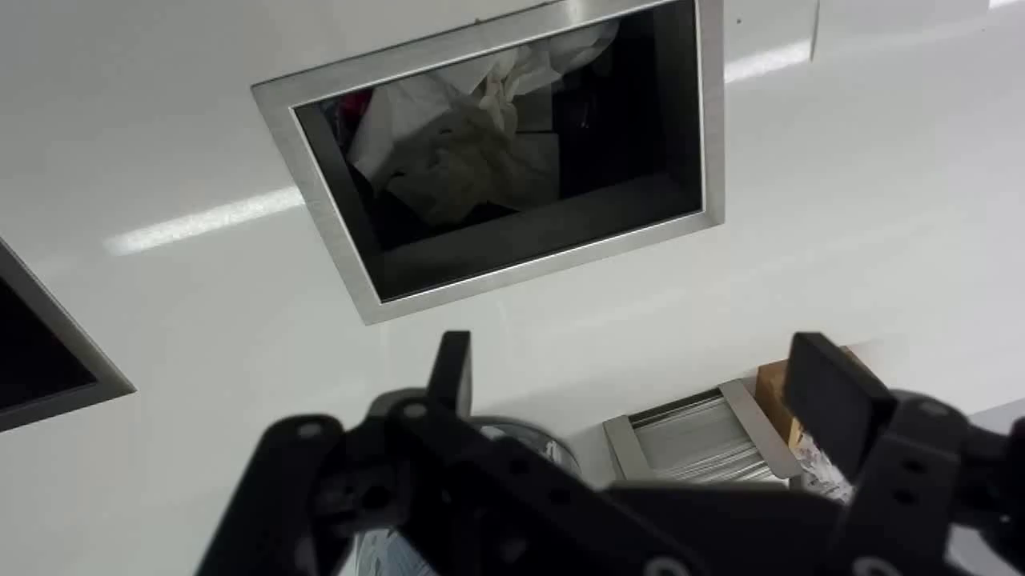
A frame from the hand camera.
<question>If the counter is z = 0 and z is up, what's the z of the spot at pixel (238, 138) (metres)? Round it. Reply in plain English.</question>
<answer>Its height is 0.00m.</answer>
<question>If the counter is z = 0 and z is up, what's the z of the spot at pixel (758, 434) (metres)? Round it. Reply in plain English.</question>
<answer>It's 0.07m up.</answer>
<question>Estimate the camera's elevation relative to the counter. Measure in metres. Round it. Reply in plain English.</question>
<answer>It's 0.37m up.</answer>
